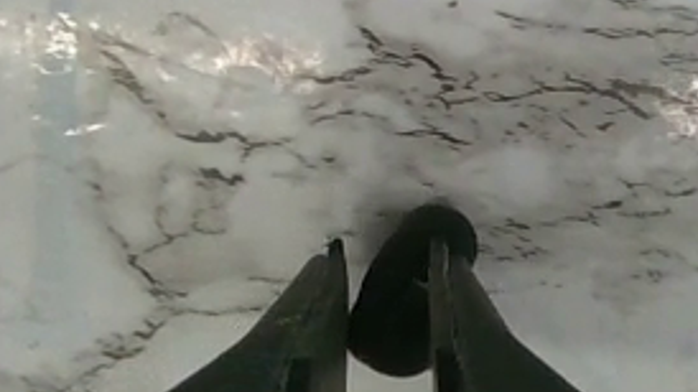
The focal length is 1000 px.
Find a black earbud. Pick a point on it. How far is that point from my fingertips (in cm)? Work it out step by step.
Where the fingertips would meet: pixel (388, 282), depth ~ 14.9 cm
Black earbud: pixel (419, 243), depth ~ 15.6 cm
Ahead = object depth - fingertip depth = 15.6 - 14.9 = 0.7 cm
Right of the fingertips ~ 0.4 cm
Down from the fingertips ~ -0.5 cm
Straight-line distance = sqrt(ahead**2 + right**2 + down**2) = sqrt(0.7**2 + 0.4**2 + (-0.5)**2) = 0.9 cm
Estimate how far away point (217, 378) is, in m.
0.099
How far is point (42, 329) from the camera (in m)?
0.171
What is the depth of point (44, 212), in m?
0.162
